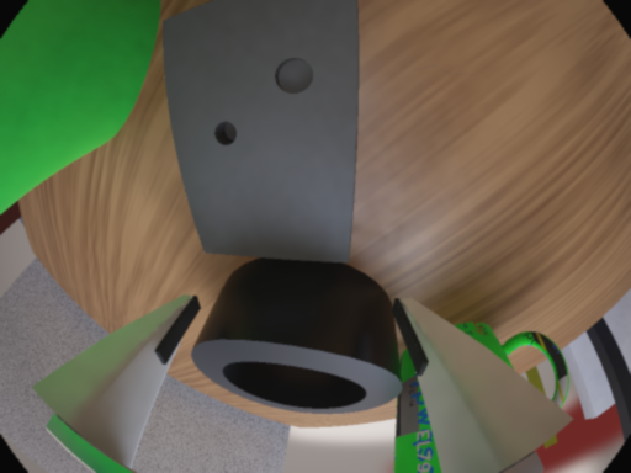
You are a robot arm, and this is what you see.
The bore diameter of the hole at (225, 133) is 1 cm.
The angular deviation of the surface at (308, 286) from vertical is 0 deg.
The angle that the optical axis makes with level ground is 55 deg.
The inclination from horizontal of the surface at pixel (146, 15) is 86 deg.
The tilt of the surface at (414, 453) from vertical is 2 deg.
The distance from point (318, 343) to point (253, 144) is 7 cm.
